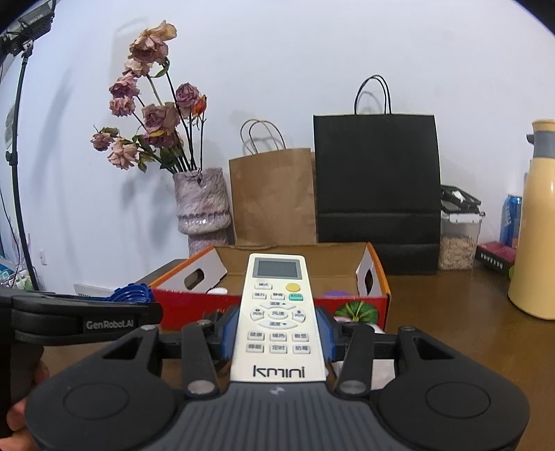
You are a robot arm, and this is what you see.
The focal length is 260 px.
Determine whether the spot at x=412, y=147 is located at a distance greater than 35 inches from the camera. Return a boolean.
false
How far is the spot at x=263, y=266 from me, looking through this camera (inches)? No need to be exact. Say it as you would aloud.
seven inches
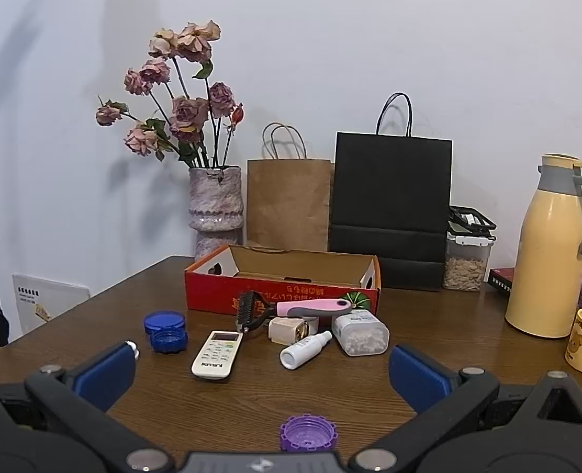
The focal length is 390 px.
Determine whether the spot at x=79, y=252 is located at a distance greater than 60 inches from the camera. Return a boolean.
false
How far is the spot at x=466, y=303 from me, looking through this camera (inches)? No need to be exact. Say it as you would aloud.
twenty-nine inches
